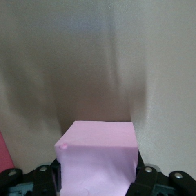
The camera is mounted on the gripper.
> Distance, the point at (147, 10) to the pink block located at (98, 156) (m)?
0.136 meters
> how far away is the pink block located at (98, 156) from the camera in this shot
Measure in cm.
11.6 centimeters
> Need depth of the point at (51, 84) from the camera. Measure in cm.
16.7 centimeters
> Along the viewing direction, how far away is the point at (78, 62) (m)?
0.159 meters
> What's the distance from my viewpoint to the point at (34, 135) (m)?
0.182 meters
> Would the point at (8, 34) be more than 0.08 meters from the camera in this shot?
yes
